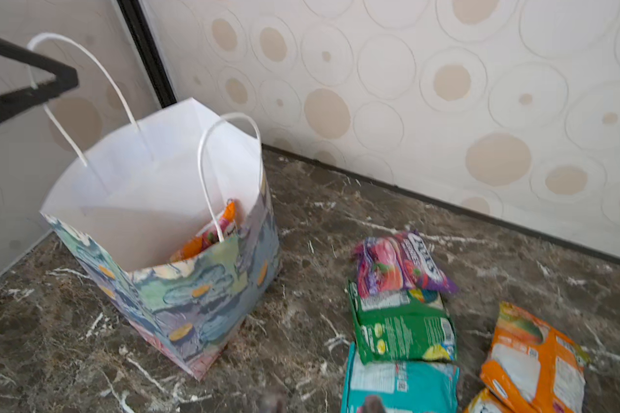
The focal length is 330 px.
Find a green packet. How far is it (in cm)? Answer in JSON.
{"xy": [401, 321], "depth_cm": 47.4}
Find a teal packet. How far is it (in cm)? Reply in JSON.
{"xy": [414, 386], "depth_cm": 42.0}
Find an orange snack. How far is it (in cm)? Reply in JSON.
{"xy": [532, 370], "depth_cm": 42.1}
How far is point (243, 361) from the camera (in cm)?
48.0
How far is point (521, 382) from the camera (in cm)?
41.3
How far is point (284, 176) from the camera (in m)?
0.714
